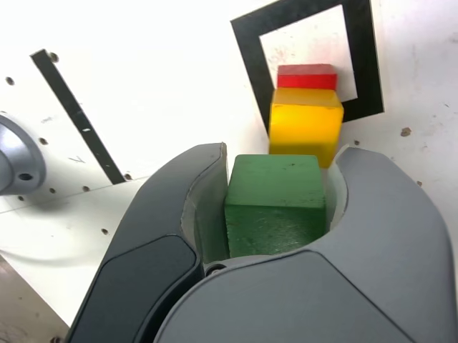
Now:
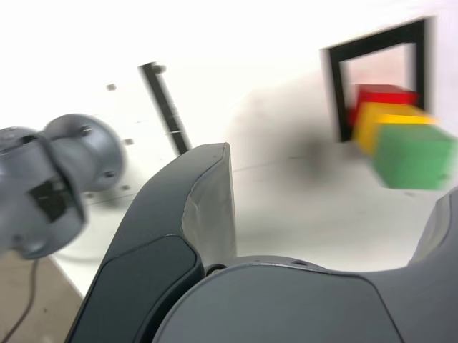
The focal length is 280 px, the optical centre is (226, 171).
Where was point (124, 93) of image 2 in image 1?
[25, 86]
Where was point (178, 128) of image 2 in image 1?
[87, 126]
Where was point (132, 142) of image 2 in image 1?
[45, 142]
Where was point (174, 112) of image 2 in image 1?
[79, 108]
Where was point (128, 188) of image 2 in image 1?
[54, 191]
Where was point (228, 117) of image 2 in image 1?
[138, 112]
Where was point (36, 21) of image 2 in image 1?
out of view
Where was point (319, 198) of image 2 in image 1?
hidden
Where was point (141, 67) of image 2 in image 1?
[32, 56]
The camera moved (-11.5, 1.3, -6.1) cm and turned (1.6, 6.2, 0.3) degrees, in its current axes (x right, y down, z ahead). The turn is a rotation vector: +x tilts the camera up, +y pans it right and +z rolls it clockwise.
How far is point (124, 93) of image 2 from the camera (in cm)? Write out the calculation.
In image 1: (25, 86)
Lens distortion: small
Without the rotation = (25, 86) rotated by (-1.6, -6.2, -0.3) degrees = (-23, 88)
Shift in x = -23 - 124 = -147 px
Pixels from centre = -23 - 226 = -249 px
Depth = (focal length * move right - pixels from centre * move ahead) / shift = (280 * (-11.5) - (-249) * (-6.1)) / (-147) = (-3220 - 1518.9) / (-147) = -4738.9 / (-147) = 32.2 cm
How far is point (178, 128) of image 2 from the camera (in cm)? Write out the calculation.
In image 1: (87, 126)
Lens distortion: small
Without the rotation = (87, 126) rotated by (-1.6, -6.2, -0.3) degrees = (47, 132)
Shift in x = 47 - 178 = -131 px
Pixels from centre = 47 - 226 = -179 px
Depth = (focal length * move right - pixels from centre * move ahead) / shift = (280 * (-11.5) - (-179) * (-6.1)) / (-131) = (-3220 - 1091.9) / (-131) = -4311.9 / (-131) = 32.9 cm
